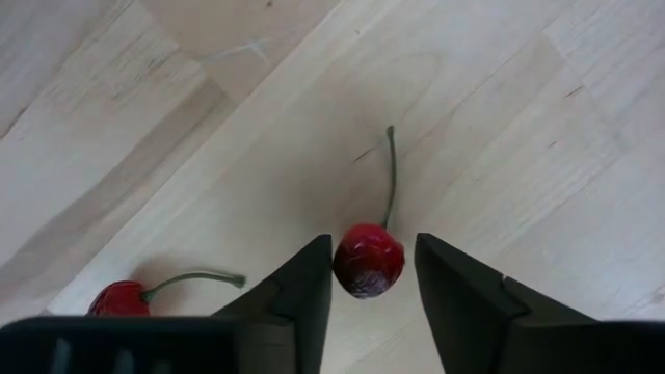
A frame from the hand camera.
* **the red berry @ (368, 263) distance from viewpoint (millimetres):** 92
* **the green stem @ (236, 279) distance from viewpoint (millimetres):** 104
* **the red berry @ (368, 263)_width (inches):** 0.8
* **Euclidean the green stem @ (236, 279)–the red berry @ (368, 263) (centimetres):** 4.2
